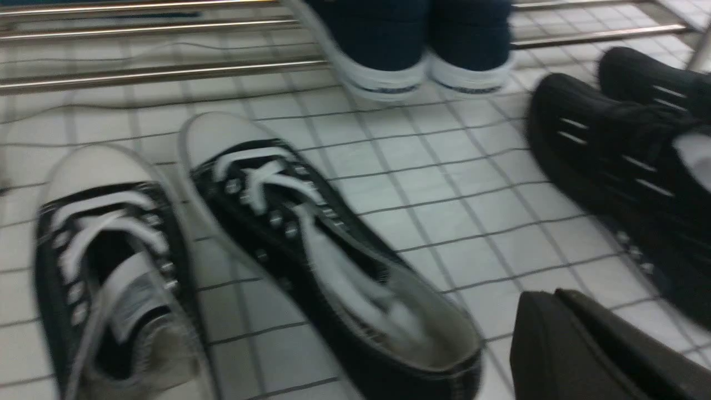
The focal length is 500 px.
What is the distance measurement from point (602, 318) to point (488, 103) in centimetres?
41.4

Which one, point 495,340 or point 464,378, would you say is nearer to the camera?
point 464,378

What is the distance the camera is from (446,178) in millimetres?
417

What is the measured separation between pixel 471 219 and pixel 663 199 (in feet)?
0.437

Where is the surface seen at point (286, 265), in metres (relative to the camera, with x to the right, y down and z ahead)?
(-0.039, 0.033, 0.275)

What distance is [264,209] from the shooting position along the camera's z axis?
0.292 metres

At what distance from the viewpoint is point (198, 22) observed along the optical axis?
0.513 meters

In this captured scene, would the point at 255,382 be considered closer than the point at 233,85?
Yes

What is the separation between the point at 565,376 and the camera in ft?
0.280

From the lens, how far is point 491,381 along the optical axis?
1.001ft

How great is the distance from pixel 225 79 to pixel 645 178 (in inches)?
14.22

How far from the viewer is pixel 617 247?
0.386m

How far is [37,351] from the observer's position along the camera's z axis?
28.6cm

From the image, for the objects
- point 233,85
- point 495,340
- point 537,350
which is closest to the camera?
point 537,350

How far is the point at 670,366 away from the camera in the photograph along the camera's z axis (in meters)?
0.085

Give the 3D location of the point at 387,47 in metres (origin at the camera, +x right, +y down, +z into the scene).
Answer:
(0.025, -0.132, 0.416)

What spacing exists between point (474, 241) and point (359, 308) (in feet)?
0.516

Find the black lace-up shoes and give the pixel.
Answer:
(327, 261)
